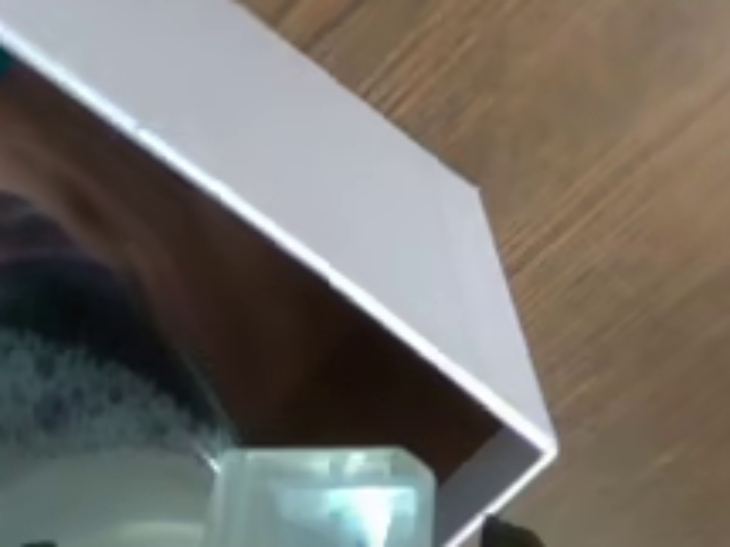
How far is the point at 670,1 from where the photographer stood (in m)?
0.227

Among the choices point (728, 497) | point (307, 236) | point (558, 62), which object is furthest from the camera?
point (728, 497)

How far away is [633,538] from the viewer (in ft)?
0.964

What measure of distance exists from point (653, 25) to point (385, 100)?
56mm

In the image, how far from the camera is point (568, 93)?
0.236 meters

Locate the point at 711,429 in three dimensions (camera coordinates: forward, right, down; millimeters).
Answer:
(278, 81, 36)

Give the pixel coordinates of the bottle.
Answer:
[45,473]

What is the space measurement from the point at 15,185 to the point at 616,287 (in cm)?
13.7

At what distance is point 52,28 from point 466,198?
0.365ft

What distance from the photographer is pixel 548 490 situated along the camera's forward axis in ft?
0.935

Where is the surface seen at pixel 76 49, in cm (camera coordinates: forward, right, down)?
(14.3, -3.9, -3.0)

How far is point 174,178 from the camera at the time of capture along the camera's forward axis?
0.788ft

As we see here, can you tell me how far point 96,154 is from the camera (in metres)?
0.236

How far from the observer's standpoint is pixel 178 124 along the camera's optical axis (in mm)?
149

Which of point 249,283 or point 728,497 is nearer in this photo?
point 249,283

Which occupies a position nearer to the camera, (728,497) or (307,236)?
(307,236)

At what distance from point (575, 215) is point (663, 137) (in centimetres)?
2.5

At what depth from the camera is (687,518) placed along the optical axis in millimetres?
291
